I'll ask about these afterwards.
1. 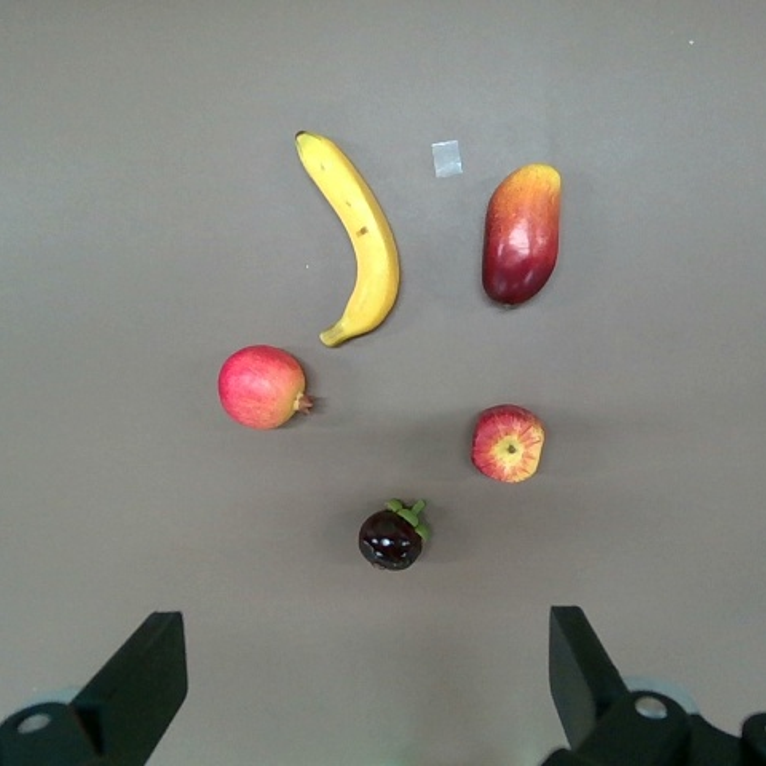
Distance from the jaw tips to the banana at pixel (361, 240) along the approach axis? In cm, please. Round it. around 40 cm
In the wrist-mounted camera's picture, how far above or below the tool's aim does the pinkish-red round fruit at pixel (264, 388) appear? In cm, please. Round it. up by 3 cm
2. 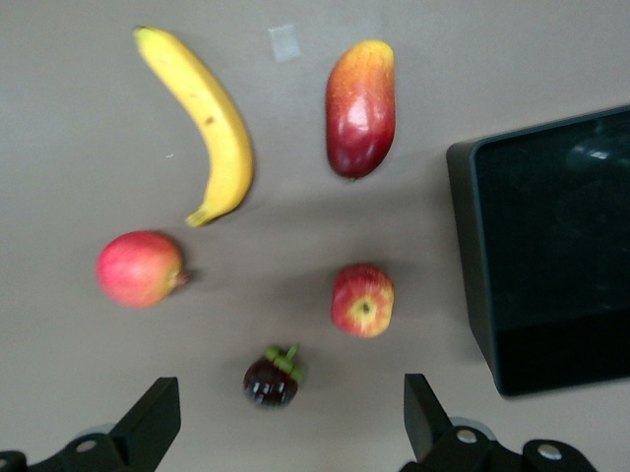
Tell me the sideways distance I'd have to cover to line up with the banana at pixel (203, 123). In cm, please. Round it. left by 10 cm
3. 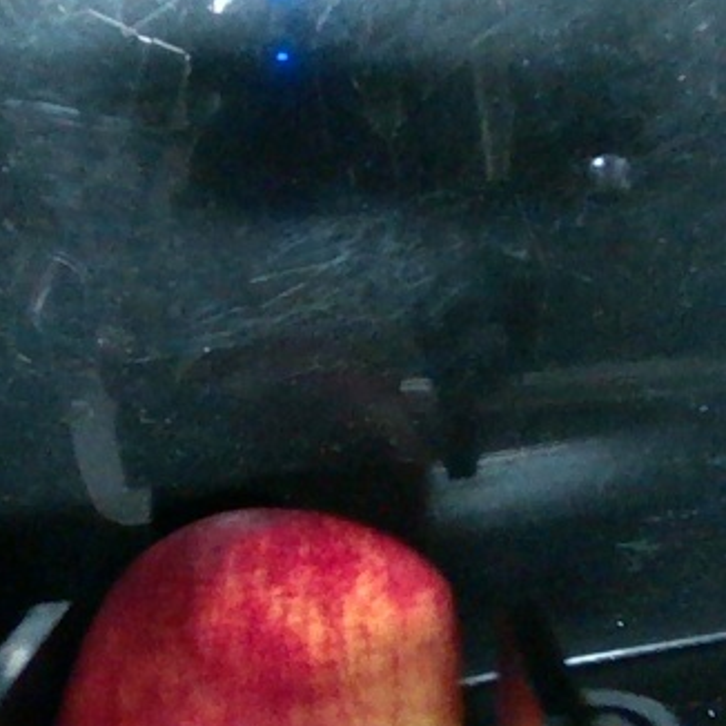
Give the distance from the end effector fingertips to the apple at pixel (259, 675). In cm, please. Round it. around 3 cm
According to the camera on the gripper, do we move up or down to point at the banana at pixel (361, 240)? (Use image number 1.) up
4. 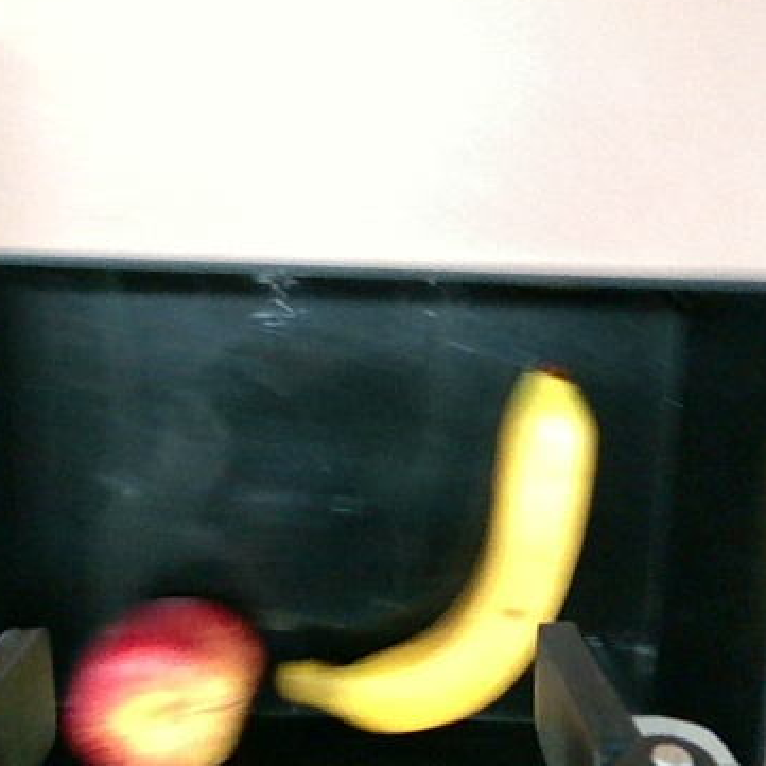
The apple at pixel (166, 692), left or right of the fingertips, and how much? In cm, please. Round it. left by 7 cm
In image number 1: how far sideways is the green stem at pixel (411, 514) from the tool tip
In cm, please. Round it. right by 1 cm
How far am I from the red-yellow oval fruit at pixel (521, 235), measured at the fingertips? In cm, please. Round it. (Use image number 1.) around 41 cm
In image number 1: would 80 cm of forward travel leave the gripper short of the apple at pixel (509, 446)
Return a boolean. false
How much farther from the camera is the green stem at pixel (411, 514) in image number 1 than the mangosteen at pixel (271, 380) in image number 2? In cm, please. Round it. 18 cm
